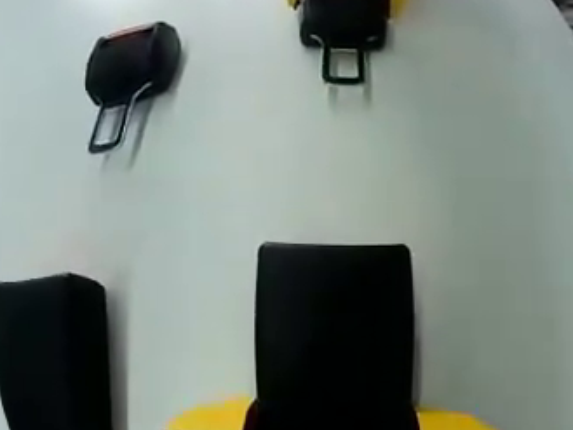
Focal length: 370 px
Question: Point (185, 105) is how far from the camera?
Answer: 7.0 inches

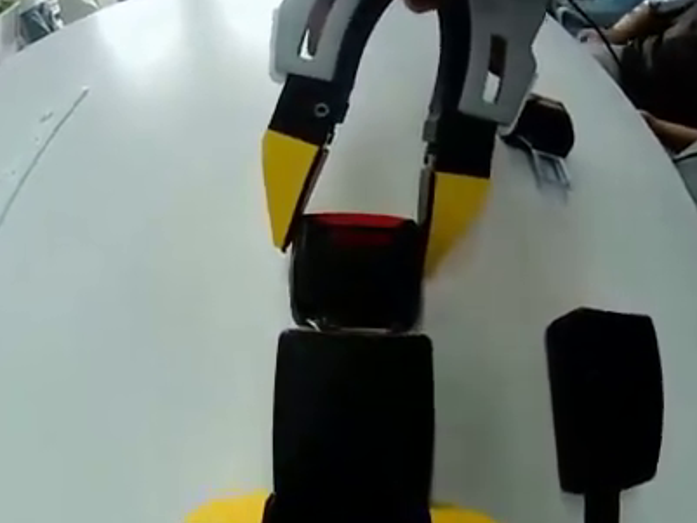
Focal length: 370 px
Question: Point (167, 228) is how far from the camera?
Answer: 6.6 inches

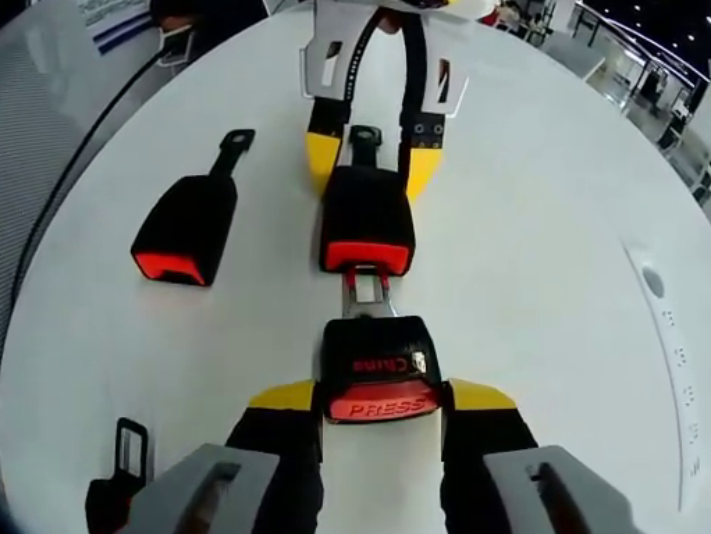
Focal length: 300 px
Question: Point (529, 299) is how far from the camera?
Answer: 6.6 inches

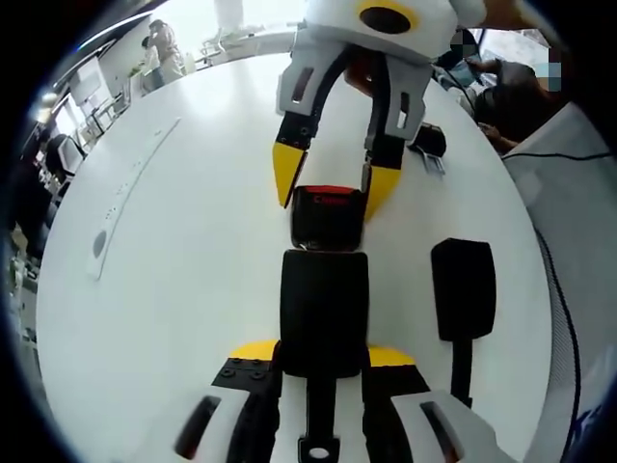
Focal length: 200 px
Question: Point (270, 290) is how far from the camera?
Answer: 5.3 inches

